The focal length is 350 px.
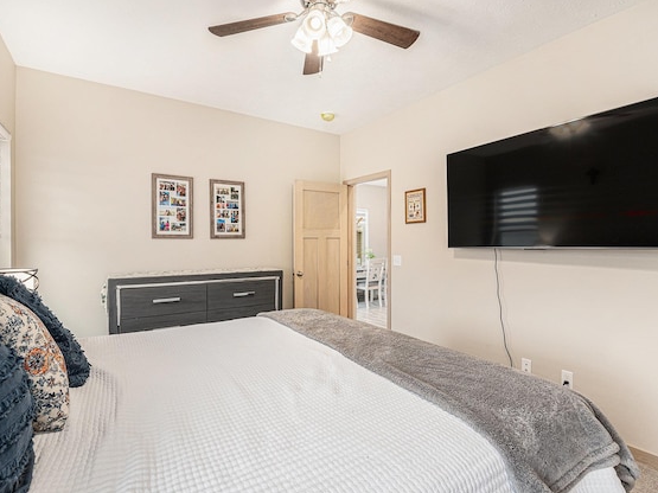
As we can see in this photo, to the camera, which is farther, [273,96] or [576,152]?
[273,96]

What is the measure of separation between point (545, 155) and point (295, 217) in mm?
2466

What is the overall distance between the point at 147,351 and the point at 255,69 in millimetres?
2222

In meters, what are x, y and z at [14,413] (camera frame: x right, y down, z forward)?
(-0.68, 0.36, 0.76)

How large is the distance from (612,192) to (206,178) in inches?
131

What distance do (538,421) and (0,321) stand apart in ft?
5.34

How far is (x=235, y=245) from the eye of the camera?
12.3 ft

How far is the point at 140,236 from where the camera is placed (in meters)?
3.25

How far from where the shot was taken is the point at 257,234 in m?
3.90

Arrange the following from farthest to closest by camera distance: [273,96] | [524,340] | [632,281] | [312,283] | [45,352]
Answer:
1. [312,283]
2. [273,96]
3. [524,340]
4. [632,281]
5. [45,352]

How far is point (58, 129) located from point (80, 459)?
3.05m

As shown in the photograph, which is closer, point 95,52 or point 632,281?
point 632,281

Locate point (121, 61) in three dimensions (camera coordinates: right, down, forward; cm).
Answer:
(-159, -142, 269)

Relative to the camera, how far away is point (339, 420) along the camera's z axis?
1.04 metres

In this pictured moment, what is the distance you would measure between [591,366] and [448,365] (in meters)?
1.40

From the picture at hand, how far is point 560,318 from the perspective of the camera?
2.33 m

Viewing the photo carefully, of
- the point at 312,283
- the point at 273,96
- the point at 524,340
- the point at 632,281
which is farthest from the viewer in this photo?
the point at 312,283

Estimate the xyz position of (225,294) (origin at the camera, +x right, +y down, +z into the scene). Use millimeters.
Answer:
(-958, 447, 3244)

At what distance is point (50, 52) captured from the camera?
2.60 metres

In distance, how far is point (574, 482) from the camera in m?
1.02

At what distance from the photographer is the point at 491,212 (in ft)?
8.65

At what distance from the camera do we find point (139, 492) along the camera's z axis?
73 cm

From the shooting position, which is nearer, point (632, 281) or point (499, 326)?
point (632, 281)
